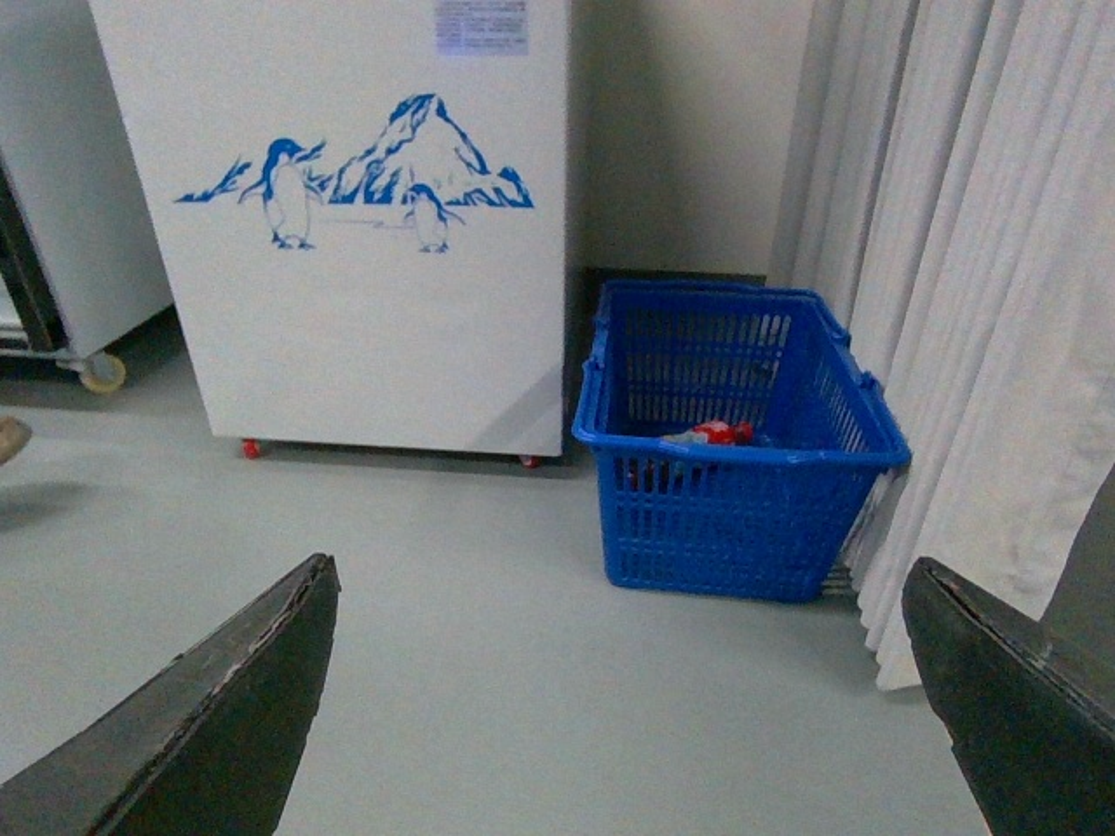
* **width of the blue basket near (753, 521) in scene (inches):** 13.0
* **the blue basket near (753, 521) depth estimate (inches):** 30.9
